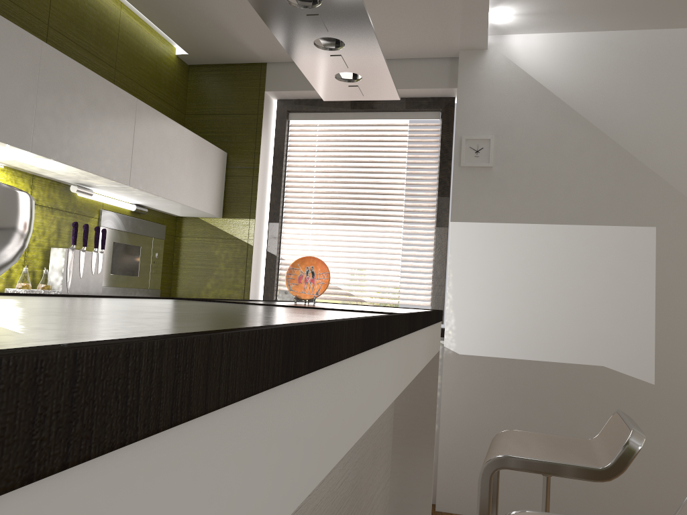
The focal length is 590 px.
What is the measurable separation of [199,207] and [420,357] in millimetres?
2082

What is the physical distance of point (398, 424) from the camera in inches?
114

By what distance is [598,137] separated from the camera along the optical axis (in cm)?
331

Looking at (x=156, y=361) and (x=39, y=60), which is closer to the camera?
(x=156, y=361)

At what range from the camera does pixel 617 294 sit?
323 centimetres

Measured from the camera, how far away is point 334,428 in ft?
2.56

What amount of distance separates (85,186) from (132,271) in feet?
2.28

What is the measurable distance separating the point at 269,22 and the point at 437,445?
8.48 feet

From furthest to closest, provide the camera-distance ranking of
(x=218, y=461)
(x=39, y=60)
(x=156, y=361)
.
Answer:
(x=39, y=60)
(x=218, y=461)
(x=156, y=361)

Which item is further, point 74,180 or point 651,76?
point 651,76

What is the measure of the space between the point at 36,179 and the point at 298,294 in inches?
53.8

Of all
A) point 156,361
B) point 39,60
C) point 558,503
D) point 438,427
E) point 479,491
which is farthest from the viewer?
point 438,427

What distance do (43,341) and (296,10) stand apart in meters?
1.60

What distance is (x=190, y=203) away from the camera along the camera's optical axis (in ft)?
11.3

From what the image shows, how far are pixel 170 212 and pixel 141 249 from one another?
33cm

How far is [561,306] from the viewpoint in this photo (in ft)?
10.8

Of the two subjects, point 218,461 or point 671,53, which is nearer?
point 218,461

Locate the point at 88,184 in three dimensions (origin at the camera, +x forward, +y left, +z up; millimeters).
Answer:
(2885, 1235, 353)

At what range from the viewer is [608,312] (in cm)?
323

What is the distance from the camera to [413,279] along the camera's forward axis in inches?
149

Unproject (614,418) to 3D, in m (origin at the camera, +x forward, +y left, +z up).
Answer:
(1.93, -0.88, -0.52)

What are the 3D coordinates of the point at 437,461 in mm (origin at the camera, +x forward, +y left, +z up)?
(3475, -551, -1193)

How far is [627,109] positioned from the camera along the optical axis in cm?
329
